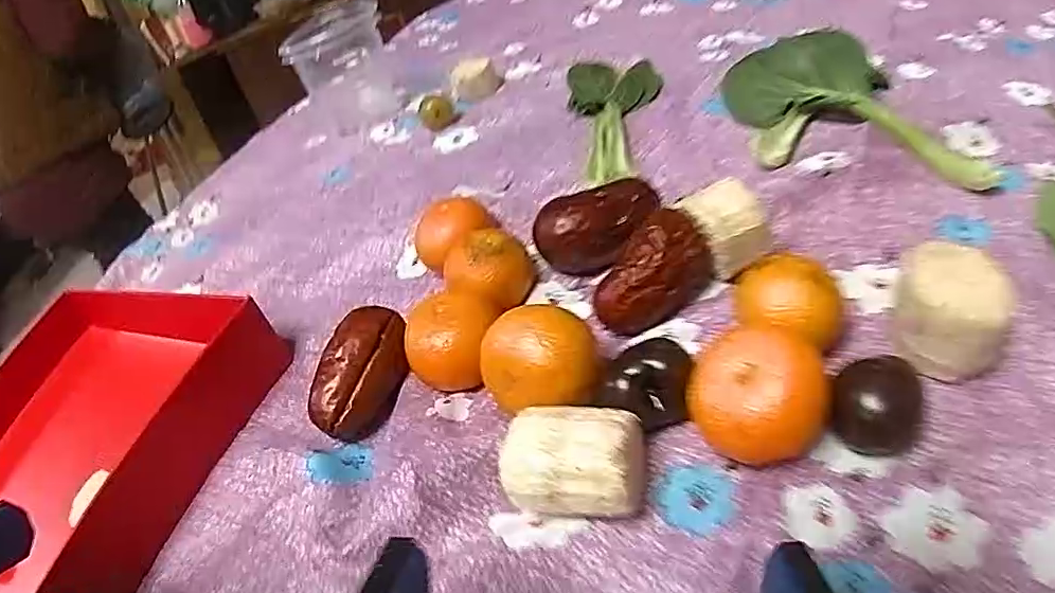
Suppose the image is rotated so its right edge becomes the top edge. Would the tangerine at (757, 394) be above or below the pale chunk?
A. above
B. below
A.

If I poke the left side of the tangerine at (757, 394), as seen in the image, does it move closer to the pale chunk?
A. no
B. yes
A.

